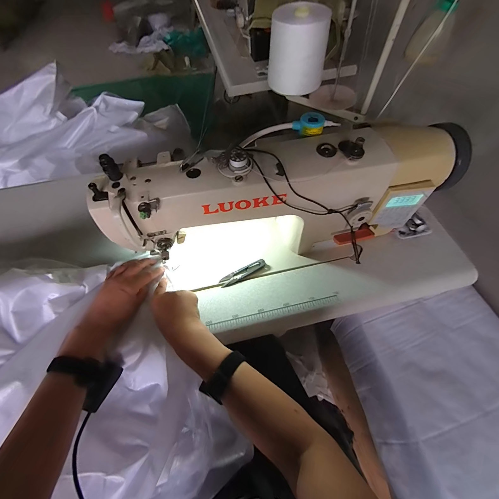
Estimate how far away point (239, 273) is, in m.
0.492
